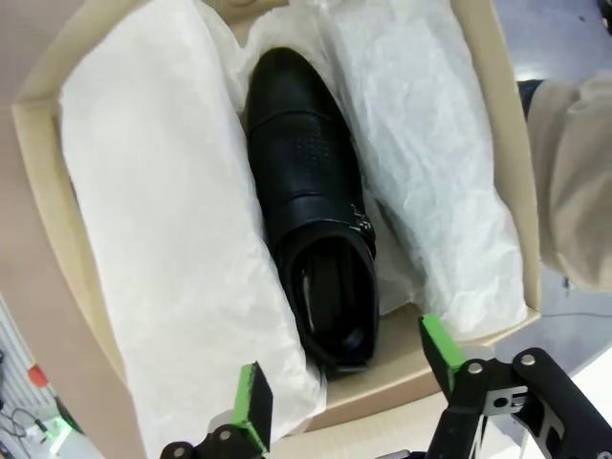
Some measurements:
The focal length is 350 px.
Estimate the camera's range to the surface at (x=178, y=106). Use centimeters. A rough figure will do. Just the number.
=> 20
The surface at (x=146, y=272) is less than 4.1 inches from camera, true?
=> nope
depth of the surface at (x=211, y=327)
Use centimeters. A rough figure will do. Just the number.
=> 24
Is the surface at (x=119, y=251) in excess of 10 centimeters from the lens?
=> yep
